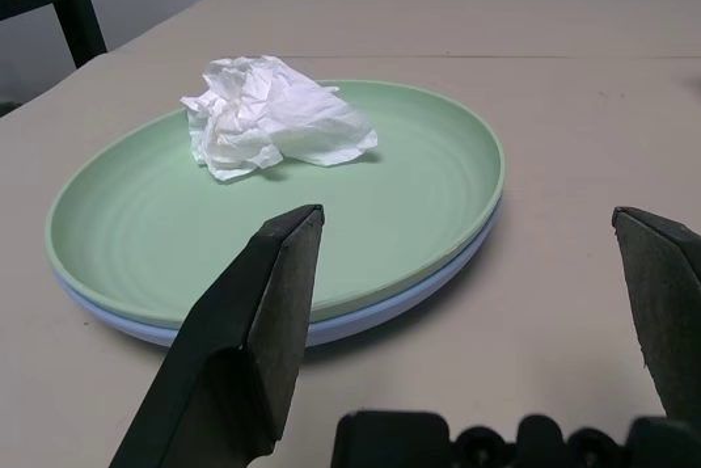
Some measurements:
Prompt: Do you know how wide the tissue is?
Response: 5.3cm

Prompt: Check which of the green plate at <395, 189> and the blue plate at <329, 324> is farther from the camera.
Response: the green plate

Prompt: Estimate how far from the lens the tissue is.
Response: 24.8cm

